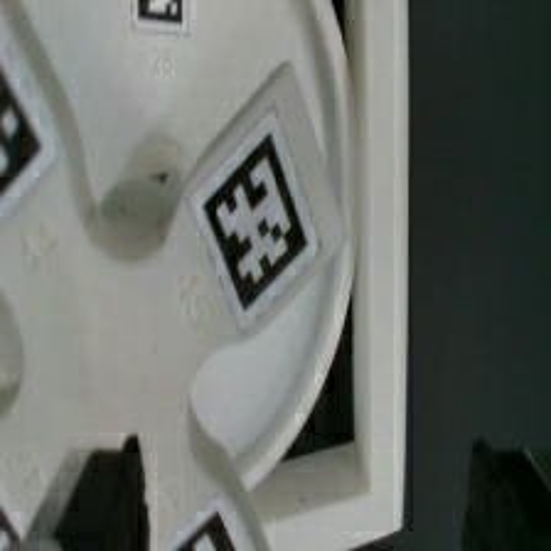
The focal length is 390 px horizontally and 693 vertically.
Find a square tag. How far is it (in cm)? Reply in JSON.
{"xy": [254, 222], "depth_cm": 10.0}
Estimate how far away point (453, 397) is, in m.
0.257
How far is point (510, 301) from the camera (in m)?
0.251
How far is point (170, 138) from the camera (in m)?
0.199
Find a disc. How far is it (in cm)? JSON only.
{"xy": [173, 99], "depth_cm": 19.7}
